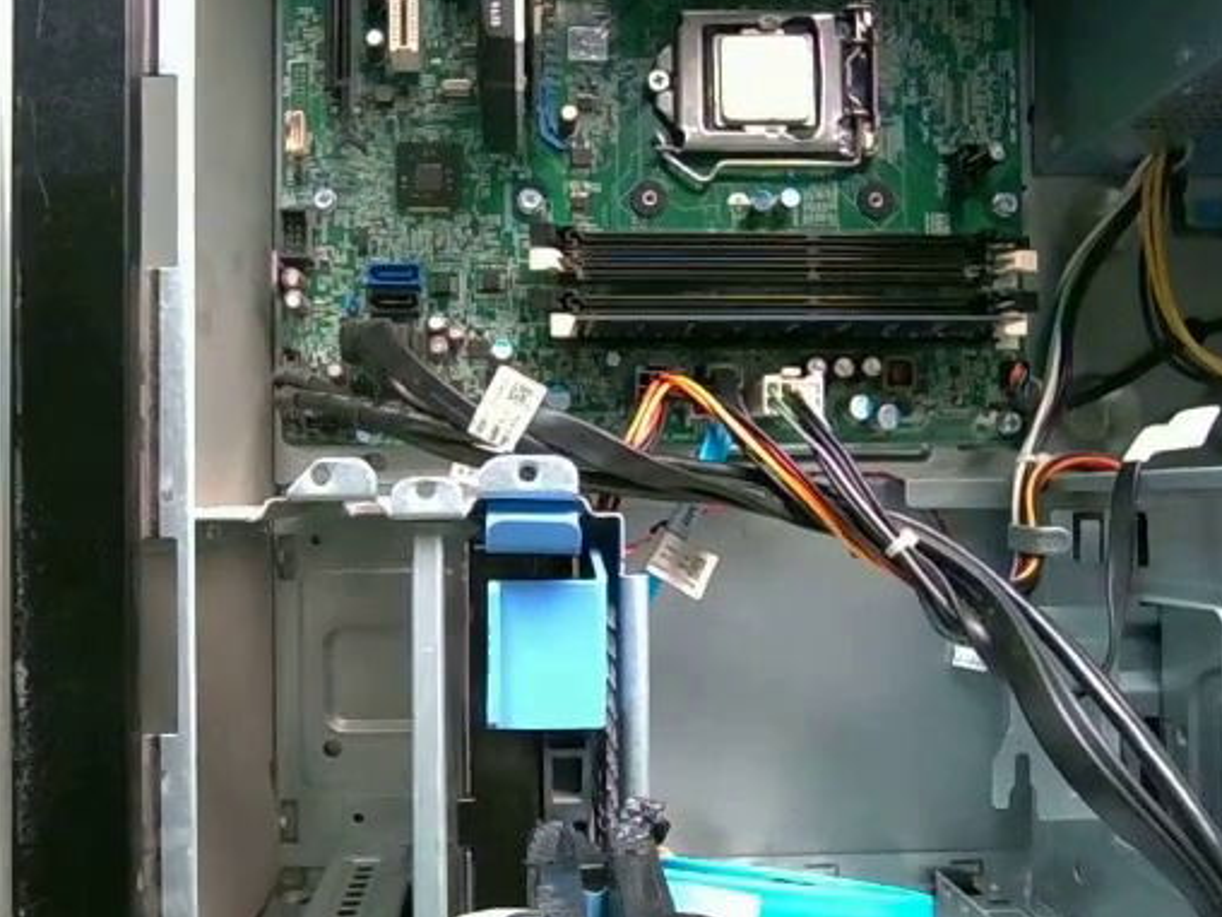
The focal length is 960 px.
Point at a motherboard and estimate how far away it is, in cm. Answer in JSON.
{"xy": [607, 145], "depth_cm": 31.1}
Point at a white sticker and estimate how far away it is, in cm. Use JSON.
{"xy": [511, 403], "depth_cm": 23.6}
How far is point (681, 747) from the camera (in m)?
0.328
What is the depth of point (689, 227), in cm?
31.1
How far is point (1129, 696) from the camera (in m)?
0.318
